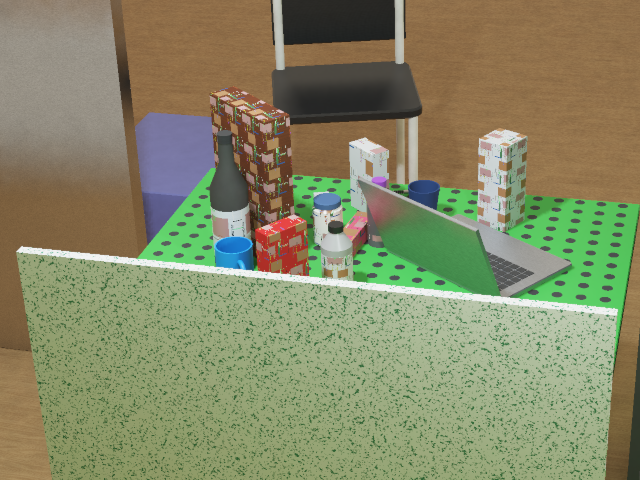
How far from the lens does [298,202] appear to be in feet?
9.988

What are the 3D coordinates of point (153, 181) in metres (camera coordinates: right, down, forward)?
(-0.503, -0.177, 4.133)

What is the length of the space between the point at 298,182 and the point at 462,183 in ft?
5.175

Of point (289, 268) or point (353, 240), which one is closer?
point (289, 268)

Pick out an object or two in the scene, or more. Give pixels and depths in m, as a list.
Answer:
- jar [325, 213]: 2.805 m
- bottle [228, 194]: 2.659 m

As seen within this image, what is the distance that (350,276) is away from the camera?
8.744 ft

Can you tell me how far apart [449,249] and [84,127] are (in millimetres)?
1173

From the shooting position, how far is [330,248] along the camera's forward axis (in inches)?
103.45

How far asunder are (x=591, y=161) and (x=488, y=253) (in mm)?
2077

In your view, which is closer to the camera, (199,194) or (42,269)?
(42,269)

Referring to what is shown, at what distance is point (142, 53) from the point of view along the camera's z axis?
5889mm

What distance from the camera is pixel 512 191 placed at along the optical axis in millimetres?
2856

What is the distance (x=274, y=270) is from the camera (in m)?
2.550

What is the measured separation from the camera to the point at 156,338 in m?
2.348

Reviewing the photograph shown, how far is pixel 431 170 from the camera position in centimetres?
472.3

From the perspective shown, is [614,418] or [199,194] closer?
[199,194]

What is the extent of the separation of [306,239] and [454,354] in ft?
1.592

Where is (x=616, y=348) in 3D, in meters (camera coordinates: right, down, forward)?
(0.535, 0.196, 2.468)
